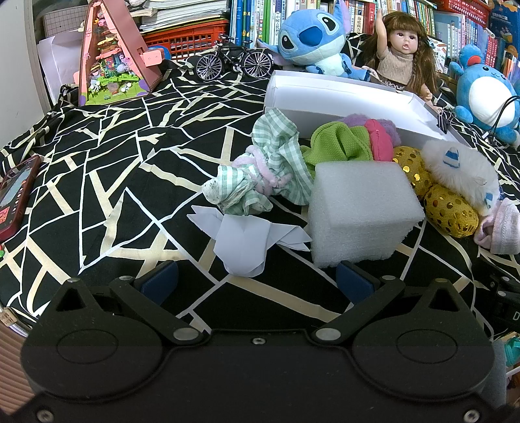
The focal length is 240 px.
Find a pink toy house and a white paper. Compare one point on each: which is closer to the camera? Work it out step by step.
Pink toy house: pixel (118, 66), depth: about 38.0 cm
White paper: pixel (242, 238), depth: about 14.3 cm
Comparison: 14.3 < 38.0
Closer: white paper
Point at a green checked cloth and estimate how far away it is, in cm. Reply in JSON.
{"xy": [233, 191], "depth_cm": 16.0}
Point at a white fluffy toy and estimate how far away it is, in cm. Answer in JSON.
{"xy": [457, 166], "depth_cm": 14.1}
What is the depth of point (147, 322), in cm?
6.1
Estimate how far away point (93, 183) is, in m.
0.217
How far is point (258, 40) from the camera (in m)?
0.474
